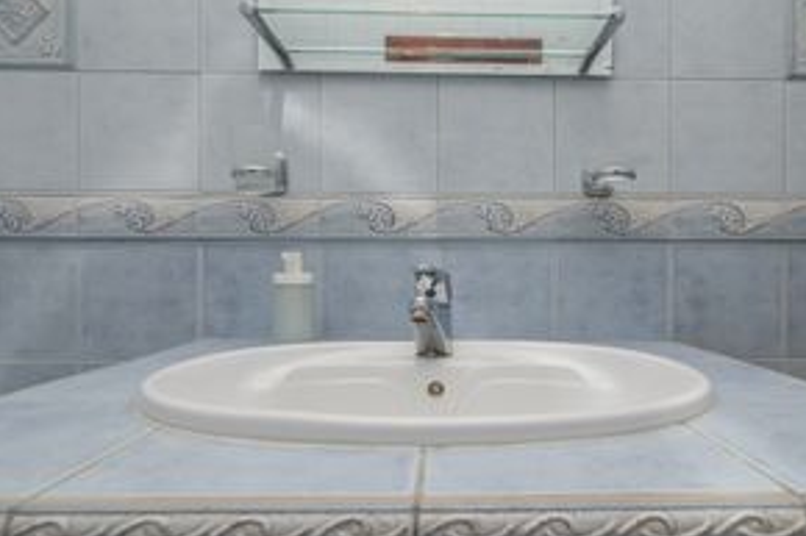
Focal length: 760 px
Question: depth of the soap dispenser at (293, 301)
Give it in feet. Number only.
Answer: 3.7

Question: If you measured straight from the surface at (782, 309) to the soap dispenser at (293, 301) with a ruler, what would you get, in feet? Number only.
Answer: 2.6

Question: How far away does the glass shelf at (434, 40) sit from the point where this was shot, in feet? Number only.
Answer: 3.9

